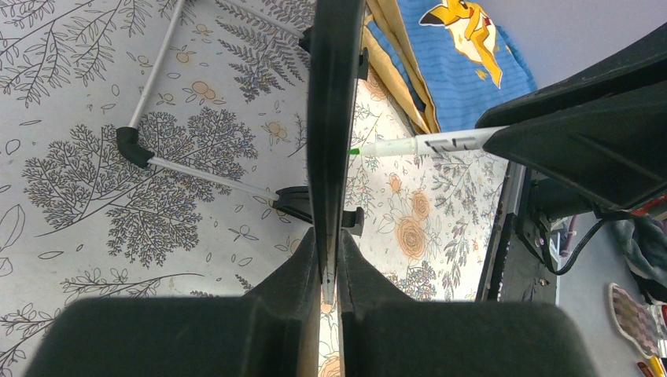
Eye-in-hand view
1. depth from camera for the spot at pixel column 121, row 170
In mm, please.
I'd say 190mm.
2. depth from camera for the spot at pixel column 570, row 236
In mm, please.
I'd say 556mm.
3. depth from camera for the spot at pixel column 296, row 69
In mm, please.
I'd say 298mm.
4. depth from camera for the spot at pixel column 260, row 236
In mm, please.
I'd say 230mm.
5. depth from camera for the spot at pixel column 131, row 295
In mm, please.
I'd say 178mm.
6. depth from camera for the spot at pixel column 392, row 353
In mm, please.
I'd say 31mm.
